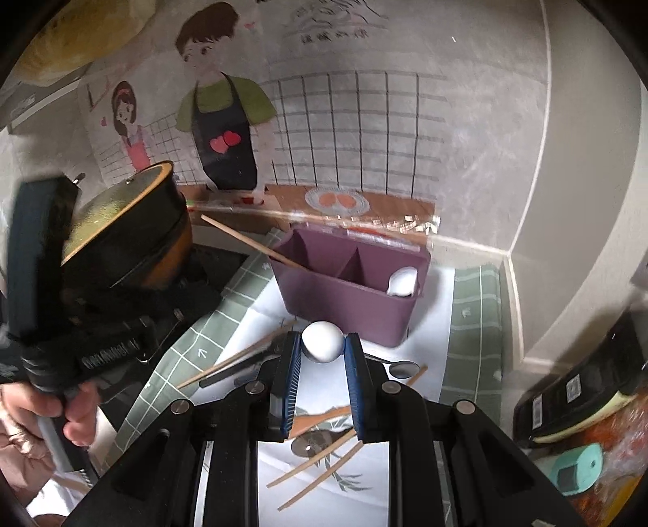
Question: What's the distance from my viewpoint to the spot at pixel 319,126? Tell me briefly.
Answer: 33.1 centimeters, roughly.

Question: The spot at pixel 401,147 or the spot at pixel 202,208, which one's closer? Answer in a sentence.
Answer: The spot at pixel 401,147 is closest.

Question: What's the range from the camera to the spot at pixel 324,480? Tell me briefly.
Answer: Looks like 20.0 centimeters.

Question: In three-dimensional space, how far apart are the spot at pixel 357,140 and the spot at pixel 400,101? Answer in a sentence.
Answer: It's about 9.0 centimeters.

